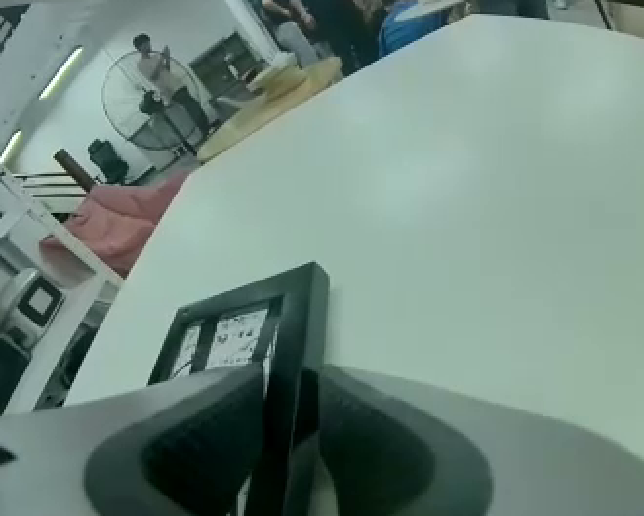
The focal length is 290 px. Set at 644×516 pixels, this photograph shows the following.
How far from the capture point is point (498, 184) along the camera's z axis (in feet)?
0.523

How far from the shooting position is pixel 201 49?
3.345m

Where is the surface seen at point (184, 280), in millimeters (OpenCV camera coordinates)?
(-134, 24, 270)

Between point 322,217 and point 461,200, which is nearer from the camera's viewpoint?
point 461,200

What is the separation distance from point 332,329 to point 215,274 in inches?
5.39

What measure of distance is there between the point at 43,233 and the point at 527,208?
73.61 inches

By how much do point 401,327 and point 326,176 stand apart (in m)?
0.170

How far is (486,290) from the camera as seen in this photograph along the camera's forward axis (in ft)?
0.419

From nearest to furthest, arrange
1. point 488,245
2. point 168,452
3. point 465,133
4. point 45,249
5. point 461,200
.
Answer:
1. point 168,452
2. point 488,245
3. point 461,200
4. point 465,133
5. point 45,249

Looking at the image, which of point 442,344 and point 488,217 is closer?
point 442,344

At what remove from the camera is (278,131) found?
430 mm

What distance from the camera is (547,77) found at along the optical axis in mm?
189

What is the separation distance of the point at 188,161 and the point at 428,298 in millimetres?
4742

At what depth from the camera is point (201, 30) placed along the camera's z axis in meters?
3.175

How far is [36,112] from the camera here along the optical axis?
10.562 feet

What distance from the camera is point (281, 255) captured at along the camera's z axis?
22.3 cm

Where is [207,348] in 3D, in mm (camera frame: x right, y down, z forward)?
(-57, 47, 141)

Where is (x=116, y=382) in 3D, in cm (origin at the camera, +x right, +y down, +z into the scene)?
(-17.3, 11.2, 21.1)

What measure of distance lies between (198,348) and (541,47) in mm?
388

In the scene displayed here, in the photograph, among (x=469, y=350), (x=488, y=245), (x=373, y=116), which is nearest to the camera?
(x=469, y=350)

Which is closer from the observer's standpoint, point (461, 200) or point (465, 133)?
point (461, 200)

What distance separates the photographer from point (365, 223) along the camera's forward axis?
19.9 centimetres

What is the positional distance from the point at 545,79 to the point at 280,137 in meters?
0.334
